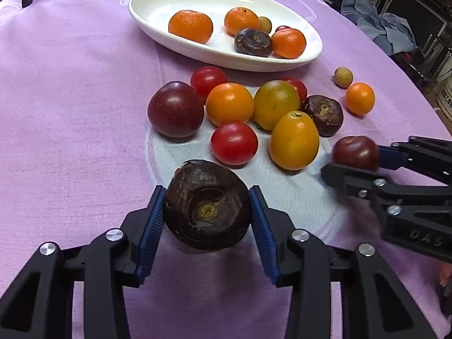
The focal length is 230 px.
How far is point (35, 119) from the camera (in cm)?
15.3
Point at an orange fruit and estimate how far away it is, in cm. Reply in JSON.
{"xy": [192, 25], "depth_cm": 20.3}
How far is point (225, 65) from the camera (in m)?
0.204
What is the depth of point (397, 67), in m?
0.366
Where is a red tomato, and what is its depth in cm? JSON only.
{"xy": [233, 143], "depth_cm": 14.5}
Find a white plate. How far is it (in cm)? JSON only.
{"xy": [153, 5], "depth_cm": 27.7}
